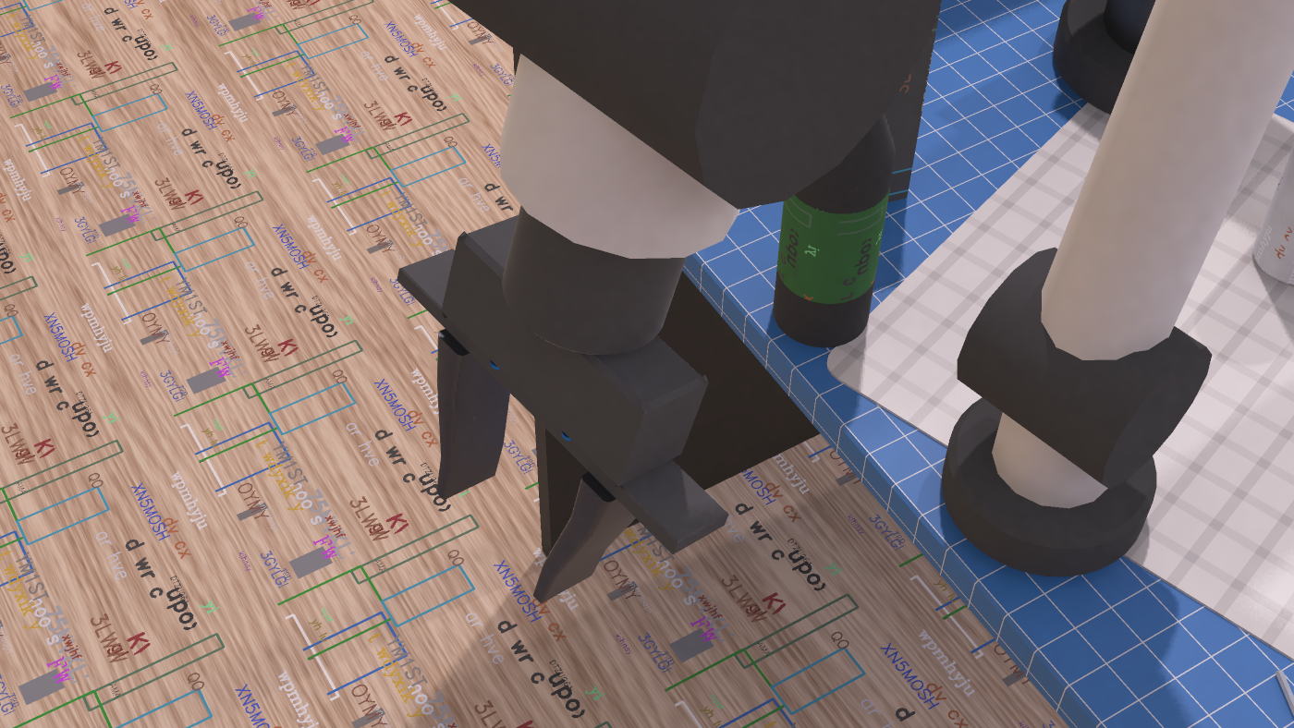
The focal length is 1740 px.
- farther-by the point at <1146, 415> vs the point at <626, 78> (metres): 0.47
- camera-to-point at <948, 373> distance (metres): 1.06
- true distance the point at <328, 248> to the point at <896, 539> (metres): 0.72
- farther of the point at <1063, 42> and the point at <328, 248>: point at <328, 248>
- the point at <896, 539> distance to camera (metres): 1.72
- the point at <934, 586> distance from lens (metres): 1.69
